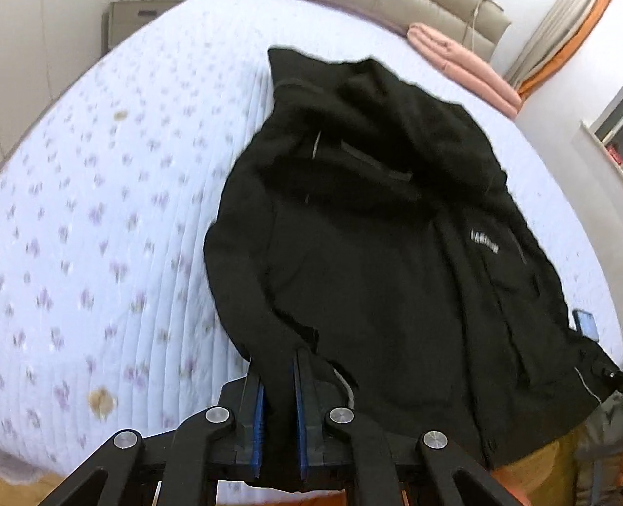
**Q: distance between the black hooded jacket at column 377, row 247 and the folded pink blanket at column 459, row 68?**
144.3 cm.

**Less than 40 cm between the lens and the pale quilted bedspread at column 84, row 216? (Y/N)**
Y.

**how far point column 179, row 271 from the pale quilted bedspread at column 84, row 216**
11.8 cm.

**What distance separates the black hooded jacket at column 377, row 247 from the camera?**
30.5 cm.

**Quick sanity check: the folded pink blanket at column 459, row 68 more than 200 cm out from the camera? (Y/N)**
N.

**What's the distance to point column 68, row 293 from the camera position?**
19.2 cm.

